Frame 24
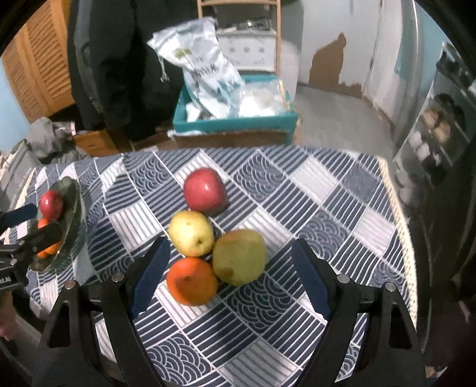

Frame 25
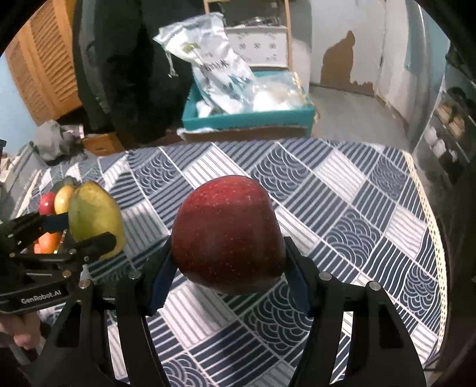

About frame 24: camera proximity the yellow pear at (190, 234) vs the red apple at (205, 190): The yellow pear
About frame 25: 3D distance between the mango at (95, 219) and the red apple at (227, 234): 12.9 cm
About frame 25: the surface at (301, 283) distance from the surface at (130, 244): 24.3 cm
